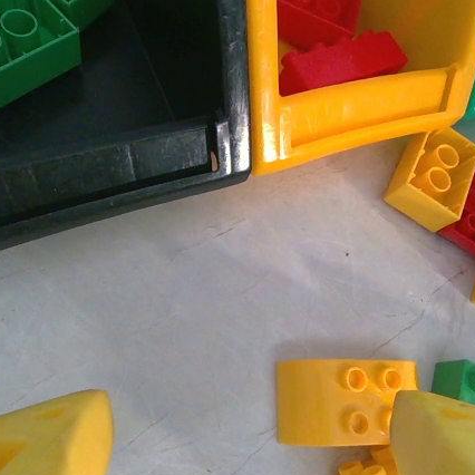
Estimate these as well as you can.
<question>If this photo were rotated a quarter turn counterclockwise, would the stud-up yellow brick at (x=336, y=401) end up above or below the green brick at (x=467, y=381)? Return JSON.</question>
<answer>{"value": "below"}</answer>
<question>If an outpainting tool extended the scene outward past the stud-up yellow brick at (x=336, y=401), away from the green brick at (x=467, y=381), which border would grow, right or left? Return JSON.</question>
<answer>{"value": "left"}</answer>
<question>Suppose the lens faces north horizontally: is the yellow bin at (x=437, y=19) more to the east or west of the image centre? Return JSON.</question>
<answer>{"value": "east"}</answer>
